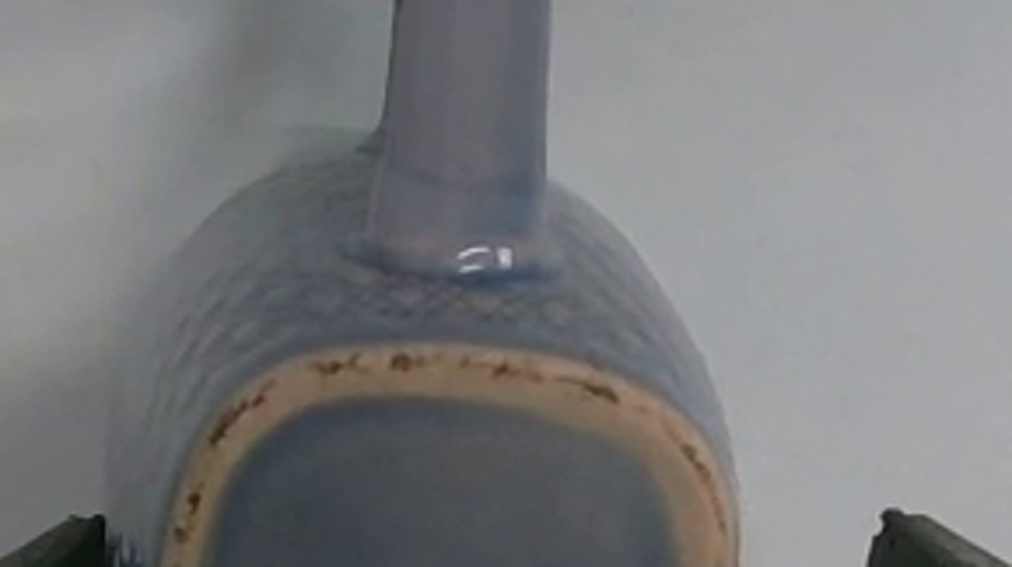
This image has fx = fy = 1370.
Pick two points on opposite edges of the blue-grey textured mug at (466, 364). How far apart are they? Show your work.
Actual size ≈ 7.6 cm
Endpoints: (116, 406), (686, 339)
Size in the image = sqrt((686 - 116)^2 + (406 - 339)^2) = 574 px
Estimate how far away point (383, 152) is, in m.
0.109
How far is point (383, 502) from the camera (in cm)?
9.6
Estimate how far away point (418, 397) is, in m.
0.094
